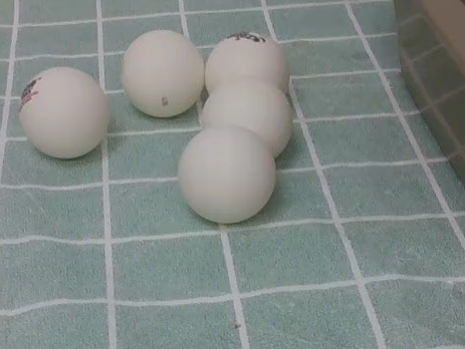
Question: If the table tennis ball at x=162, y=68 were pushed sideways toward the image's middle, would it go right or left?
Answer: right

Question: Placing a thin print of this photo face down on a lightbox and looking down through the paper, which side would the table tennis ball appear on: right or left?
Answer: right

